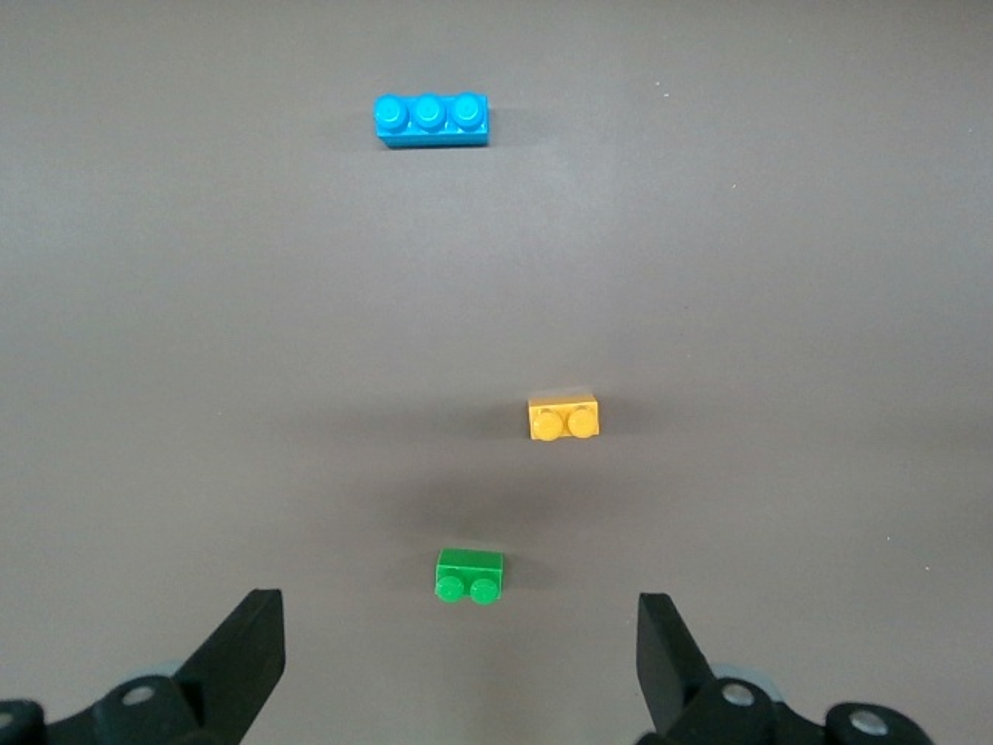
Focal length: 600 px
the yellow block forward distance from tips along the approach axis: 376 millimetres
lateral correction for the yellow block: Right
